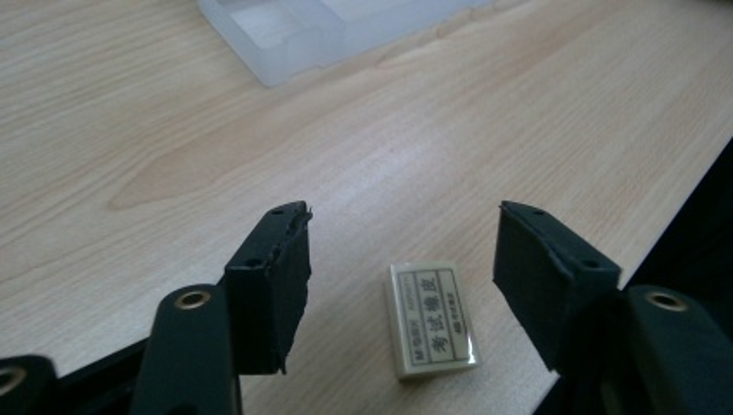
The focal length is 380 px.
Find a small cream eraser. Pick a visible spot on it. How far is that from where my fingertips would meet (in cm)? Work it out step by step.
Where the fingertips would meet: pixel (398, 232), depth ≈ 11.4 cm
Small cream eraser: pixel (434, 341), depth ≈ 10.9 cm
Forward = object depth − fingertip depth = 10.9 − 11.4 = -0.5 cm
Right of the fingertips ≈ 1.0 cm
Down from the fingertips ≈ 3.2 cm
Straight-line distance = √(forward² + right² + down²) = √((-0.5)² + 1.0² + 3.2²) = 3.4 cm
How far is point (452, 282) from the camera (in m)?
0.12
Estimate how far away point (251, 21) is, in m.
0.19
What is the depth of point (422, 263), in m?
0.12
